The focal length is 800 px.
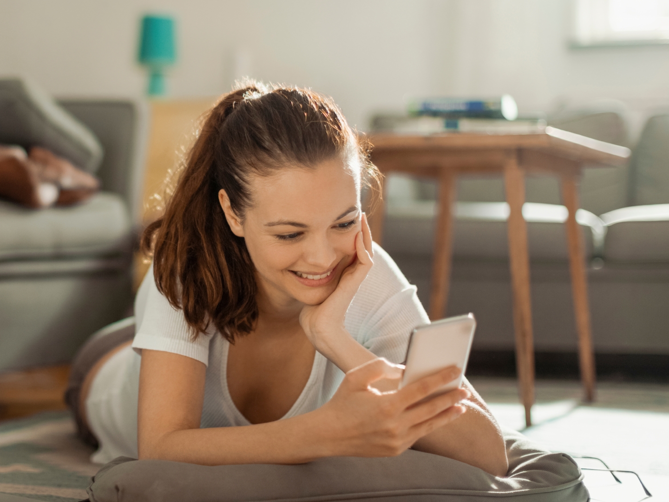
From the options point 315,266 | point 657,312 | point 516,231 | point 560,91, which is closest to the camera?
point 315,266

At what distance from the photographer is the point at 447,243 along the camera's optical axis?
6.73ft

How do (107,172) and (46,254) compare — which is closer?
(46,254)

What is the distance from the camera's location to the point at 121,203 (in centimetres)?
221

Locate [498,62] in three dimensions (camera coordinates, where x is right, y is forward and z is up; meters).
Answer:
(0.69, 3.42, 0.79)

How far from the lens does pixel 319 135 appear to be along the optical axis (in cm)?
94

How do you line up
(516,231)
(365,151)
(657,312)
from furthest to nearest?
(657,312), (516,231), (365,151)

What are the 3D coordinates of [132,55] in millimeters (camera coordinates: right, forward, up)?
(-1015, 3999, 982)

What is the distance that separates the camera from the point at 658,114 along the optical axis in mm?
2813

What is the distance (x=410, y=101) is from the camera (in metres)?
1.85

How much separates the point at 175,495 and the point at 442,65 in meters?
2.94

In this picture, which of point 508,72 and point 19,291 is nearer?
point 19,291

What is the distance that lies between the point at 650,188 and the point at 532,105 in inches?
30.9

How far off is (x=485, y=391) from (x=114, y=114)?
1.27 meters

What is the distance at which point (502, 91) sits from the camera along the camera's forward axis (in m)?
3.41

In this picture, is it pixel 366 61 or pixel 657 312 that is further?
pixel 366 61

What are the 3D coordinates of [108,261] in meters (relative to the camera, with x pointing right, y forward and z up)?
(-0.60, 2.12, -0.03)

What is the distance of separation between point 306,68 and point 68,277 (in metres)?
2.02

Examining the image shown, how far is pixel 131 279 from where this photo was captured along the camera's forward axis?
2225 mm

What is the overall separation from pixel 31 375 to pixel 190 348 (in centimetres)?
162

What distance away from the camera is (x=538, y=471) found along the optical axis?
1006 millimetres

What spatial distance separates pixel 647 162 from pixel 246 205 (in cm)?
215

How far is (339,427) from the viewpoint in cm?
83
